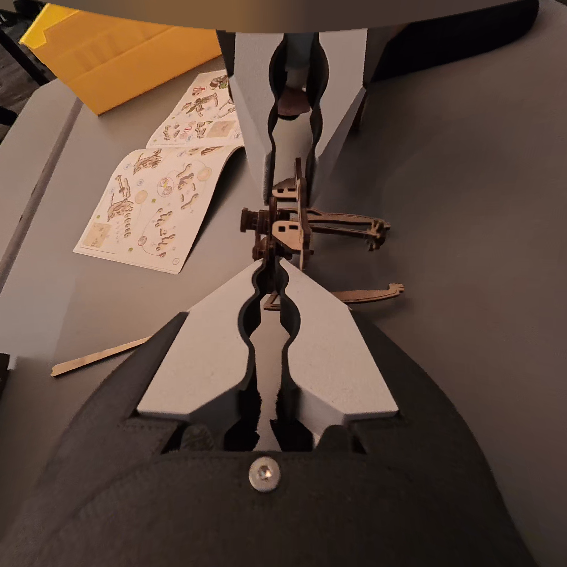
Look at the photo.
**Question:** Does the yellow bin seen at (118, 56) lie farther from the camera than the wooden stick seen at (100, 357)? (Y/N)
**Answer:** Y

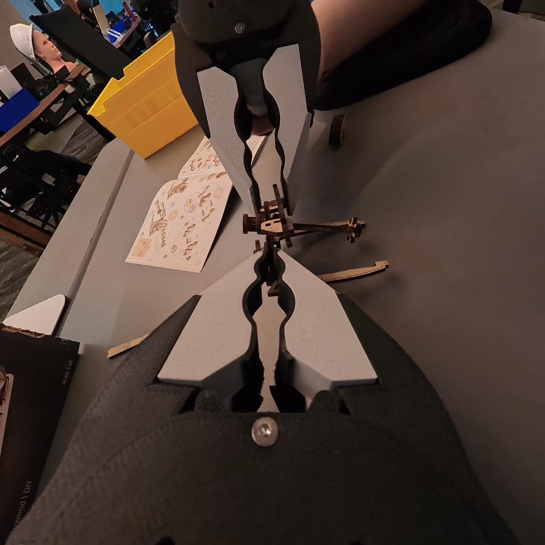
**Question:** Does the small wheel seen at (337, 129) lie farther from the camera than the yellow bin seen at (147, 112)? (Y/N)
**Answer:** N

